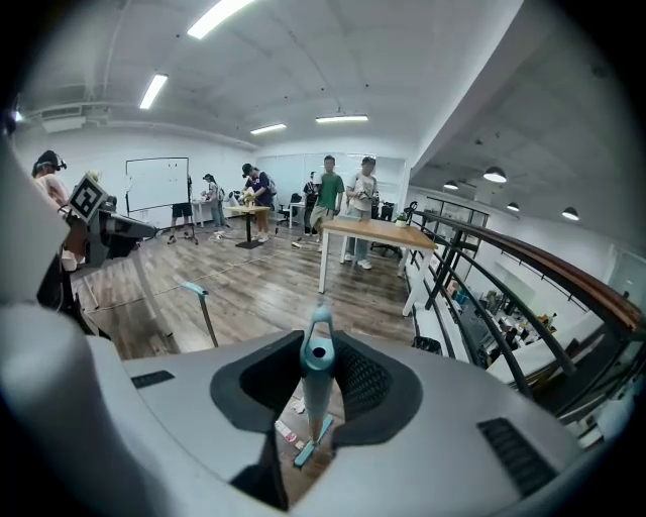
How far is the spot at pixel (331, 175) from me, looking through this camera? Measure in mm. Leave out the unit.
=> 2379
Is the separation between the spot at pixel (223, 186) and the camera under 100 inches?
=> No.
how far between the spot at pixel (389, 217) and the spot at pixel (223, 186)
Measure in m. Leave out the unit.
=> 5.869
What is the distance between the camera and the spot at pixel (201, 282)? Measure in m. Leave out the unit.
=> 1.558
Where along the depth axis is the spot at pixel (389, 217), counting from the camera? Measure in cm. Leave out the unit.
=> 492.5
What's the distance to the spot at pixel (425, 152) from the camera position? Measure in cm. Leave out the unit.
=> 224.6
